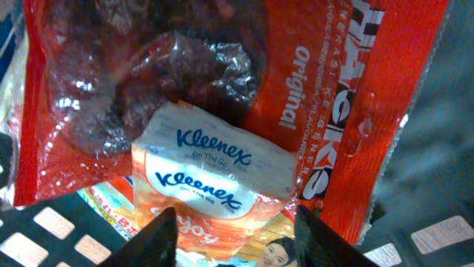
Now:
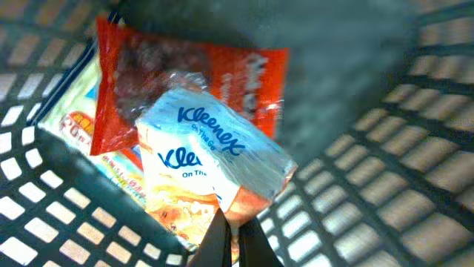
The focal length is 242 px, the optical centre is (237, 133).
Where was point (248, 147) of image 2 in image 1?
moved
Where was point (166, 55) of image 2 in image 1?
[160, 1]
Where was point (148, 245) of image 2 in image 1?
out of view
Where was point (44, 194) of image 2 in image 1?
out of view
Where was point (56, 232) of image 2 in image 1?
out of view
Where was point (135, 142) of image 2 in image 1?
[106, 178]
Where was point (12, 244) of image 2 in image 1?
out of view
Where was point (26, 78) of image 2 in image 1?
out of view
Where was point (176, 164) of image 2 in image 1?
moved
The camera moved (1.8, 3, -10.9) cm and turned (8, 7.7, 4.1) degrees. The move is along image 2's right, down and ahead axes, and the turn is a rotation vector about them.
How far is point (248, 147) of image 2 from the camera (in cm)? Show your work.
Match in image 1: it moved, so can't triangulate
Estimated depth ≈ 8.4 cm
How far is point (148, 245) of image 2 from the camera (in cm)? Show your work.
Match in image 1: out of view, so can't triangulate
Estimated depth ≈ 27.9 cm
